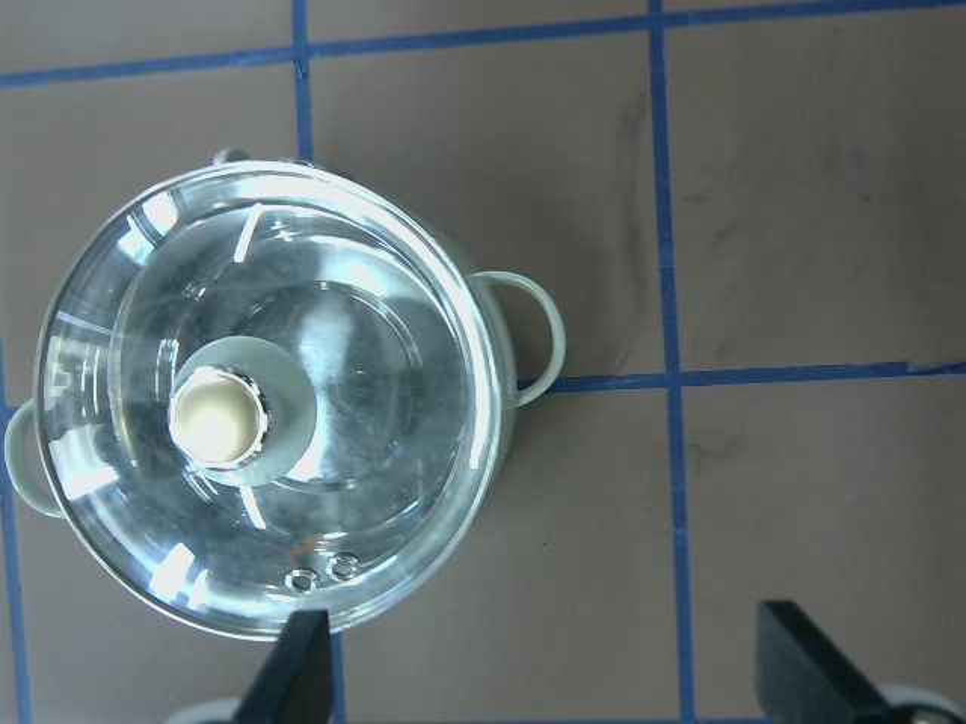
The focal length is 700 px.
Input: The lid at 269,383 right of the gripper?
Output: no
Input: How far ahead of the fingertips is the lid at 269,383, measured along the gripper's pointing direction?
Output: In the pointing direction, the distance still to close between the jaws and the lid at 269,383 is 153 millimetres.
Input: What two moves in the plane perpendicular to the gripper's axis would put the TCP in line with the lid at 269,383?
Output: The in-plane displacement from the gripper axis to the lid at 269,383 amounts to 109 millimetres left and 35 millimetres up.
